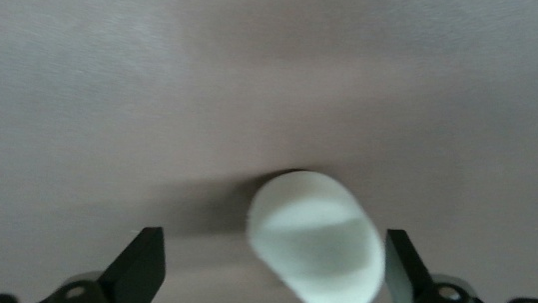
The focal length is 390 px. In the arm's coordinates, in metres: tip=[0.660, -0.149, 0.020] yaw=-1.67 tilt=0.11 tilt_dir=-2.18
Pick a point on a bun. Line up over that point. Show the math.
Bun: at (314, 257)
Spot straight below the gripper: (274, 252)
Error right in the image ≈ 0.016 m
Error up in the image ≈ 0.003 m
Image right, in the arm's axes = (cos(yaw), sin(yaw)) = (cos(-1.67), sin(-1.67)) = (-0.099, -0.995)
Image up, in the arm's axes = (-sin(yaw), cos(yaw)) = (0.995, -0.099)
Move = error right × image right + error up × image up = 0.016 × (-0.099, -0.995) + 0.003 × (0.995, -0.099) = (0.001, -0.016) m
New position = tip + move = (0.660, -0.149) + (0.001, -0.016) = (0.661, -0.165) m
Length of the move = √(0.001² + (-0.016)²) = 0.016 m
Lined up before moving (within 0.02 m)? 0.016 < 0.02, so yes
